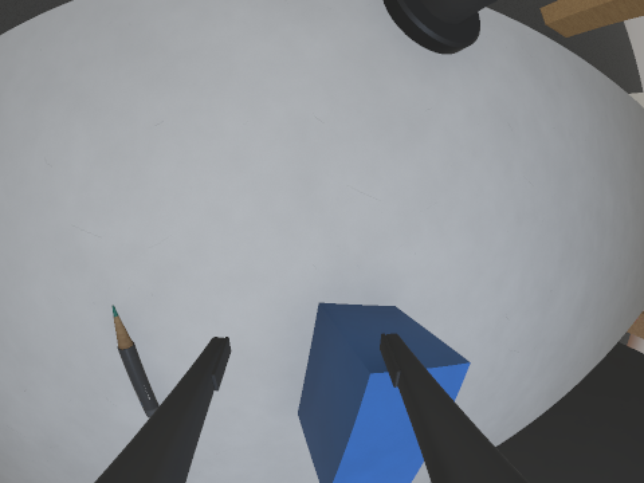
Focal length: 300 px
Measured from the camera, the farther of the marker at <134, 368> and the spot at pixel <582, 183> is the spot at pixel <582, 183>.
Between the block at <362, 395> and the spot at pixel <197, 15>, the one that lies farther from the camera is the spot at pixel <197, 15>.
The distance from the camera to the spot at pixel <509, 215> is 241 millimeters.
The distance from the camera to the spot at pixel <321, 434> comes out to 159 millimeters.
The camera sees the spot at pixel <185, 216> at a depth of 170 millimeters.
The spot at pixel <125, 130> sits 149 millimeters from the camera.
The segment joining the spot at pixel <185, 216> and the marker at <134, 368> has a length of 112 millimeters.
The distance between the lens and the spot at pixel <318, 299> is 202 millimeters.
